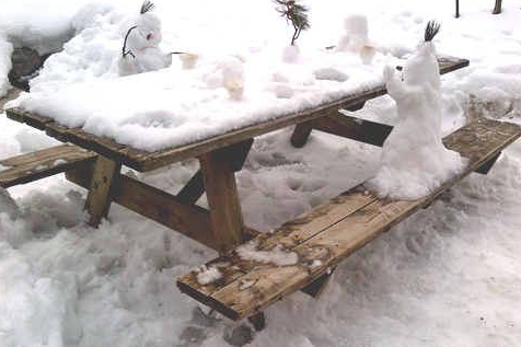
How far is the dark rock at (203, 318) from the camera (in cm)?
246.9
